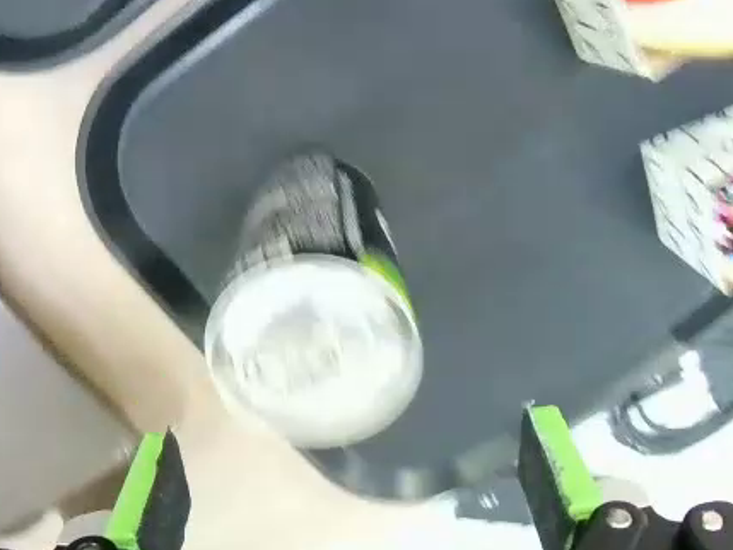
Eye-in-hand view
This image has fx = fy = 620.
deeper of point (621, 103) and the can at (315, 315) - point (621, 103)
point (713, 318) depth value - 0.294 m
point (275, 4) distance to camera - 0.216 m
